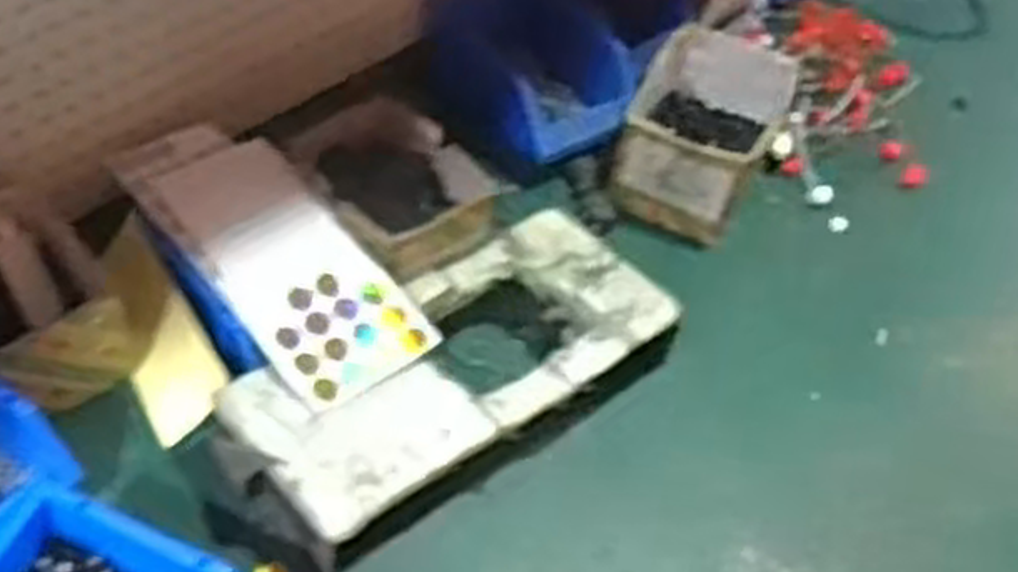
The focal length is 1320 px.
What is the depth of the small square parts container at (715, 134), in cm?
111.9
